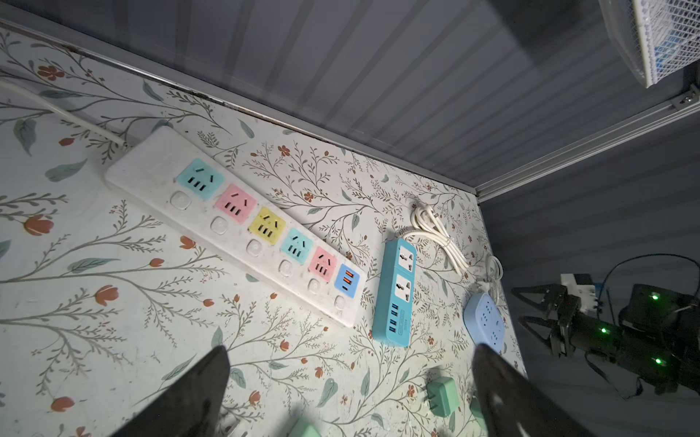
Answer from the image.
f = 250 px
Question: Can you tell whether the white power strip seen at (166, 173) is farther from the camera or closer to it than the teal power strip seen at (395, 295)?
Answer: closer

Question: Should the teal power strip seen at (395, 295) go down or up in the frame in order to reach the teal plug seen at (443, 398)?
Answer: down

Question: When the white power strip seen at (166, 173) is moved to the teal plug, does it go right or left in the photo?
Answer: right

Question: Which way must the teal power strip seen at (395, 295) move to reach the white power strip seen at (166, 173), left or right?
Answer: left

Question: If a person carried the teal plug to the white power strip seen at (166, 173), would they be moving it farther from the camera or closer to the camera?
Answer: closer

